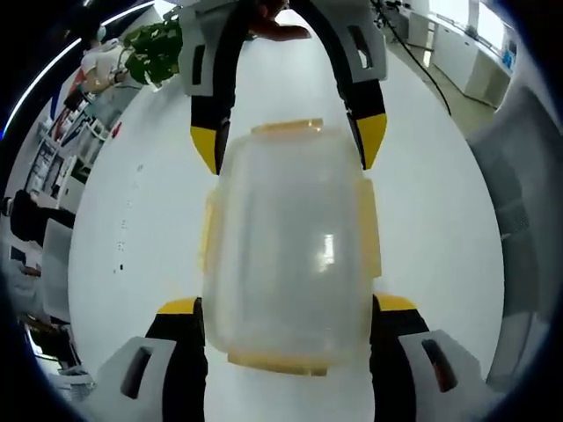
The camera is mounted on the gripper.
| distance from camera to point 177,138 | 0.302 m. |
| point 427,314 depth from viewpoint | 0.127 m. |
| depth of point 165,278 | 0.203 m. |
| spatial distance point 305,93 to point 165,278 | 0.354 m. |
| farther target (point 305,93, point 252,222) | Point 305,93. |
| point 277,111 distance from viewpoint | 0.262 m. |
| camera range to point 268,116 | 0.262 m. |
